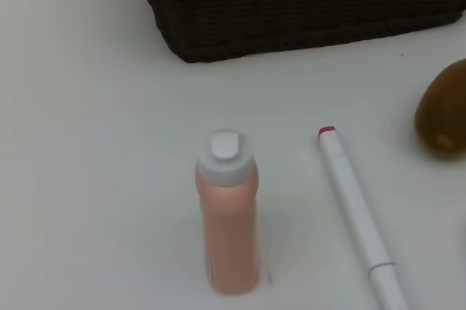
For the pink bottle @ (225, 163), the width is 2.8 cm.
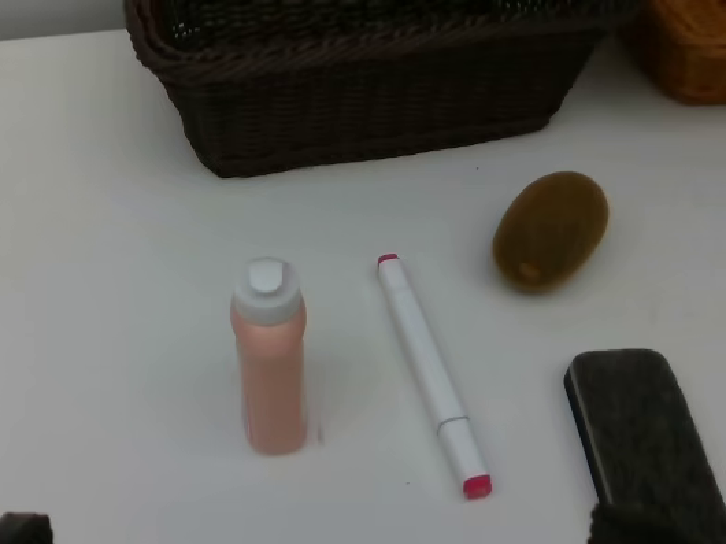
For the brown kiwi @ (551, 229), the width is 7.3 cm.
